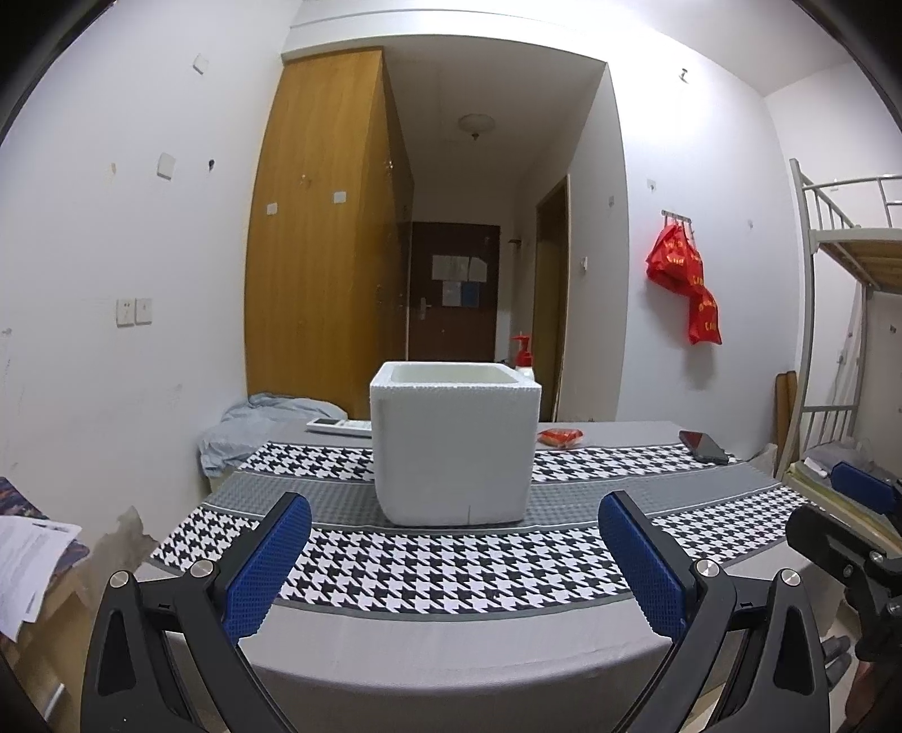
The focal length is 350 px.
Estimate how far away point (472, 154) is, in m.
2.846
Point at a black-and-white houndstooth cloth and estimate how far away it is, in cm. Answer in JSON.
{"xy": [355, 571], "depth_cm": 28.8}
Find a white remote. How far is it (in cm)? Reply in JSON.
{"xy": [361, 428], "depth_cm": 64.2}
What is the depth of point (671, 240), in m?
1.310
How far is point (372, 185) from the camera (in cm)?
160.4
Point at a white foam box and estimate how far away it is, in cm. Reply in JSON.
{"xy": [455, 428], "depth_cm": 34.6}
